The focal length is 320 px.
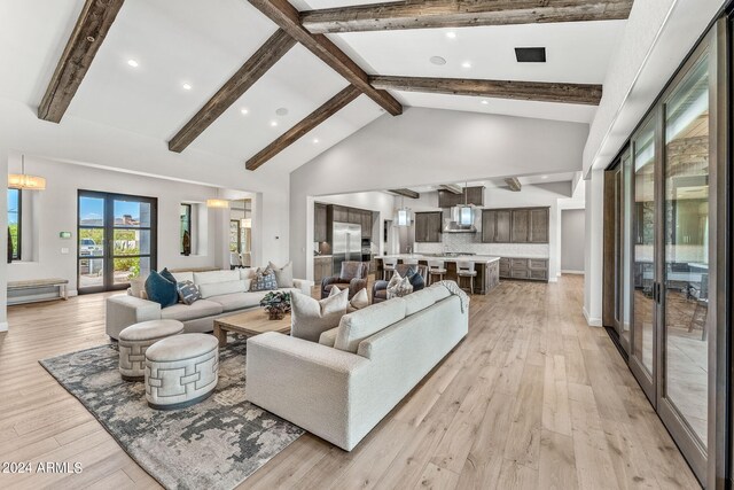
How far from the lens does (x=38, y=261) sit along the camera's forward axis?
6535mm

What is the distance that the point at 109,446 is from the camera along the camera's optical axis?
2.04 metres

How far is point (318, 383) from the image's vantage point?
2.07 meters

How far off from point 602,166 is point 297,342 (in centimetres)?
506

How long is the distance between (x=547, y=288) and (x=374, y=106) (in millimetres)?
6543

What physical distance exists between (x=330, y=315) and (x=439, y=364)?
5.00ft

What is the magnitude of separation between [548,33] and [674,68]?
1.51 m

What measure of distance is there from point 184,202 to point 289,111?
512 cm

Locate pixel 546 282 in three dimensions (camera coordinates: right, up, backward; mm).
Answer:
(5448, -1149, -9609)

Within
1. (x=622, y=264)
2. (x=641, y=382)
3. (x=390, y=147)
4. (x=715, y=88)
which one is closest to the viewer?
(x=715, y=88)

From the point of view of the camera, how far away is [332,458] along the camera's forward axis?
6.37 ft

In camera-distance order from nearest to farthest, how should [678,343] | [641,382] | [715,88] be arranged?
[715,88], [678,343], [641,382]

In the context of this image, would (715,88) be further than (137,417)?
No

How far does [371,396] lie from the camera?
214cm

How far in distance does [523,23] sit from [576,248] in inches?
437

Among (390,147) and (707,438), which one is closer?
(707,438)

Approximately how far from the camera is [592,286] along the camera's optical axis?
498cm

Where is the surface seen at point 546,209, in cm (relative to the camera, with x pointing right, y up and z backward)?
(562, 111, -992)

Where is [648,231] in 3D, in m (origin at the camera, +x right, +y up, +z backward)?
(2.55, 0.12, -2.87)

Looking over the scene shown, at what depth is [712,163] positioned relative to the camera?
1602 mm

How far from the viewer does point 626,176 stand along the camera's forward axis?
3.78 m

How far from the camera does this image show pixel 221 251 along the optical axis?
1006 centimetres

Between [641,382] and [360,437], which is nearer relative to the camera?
[360,437]
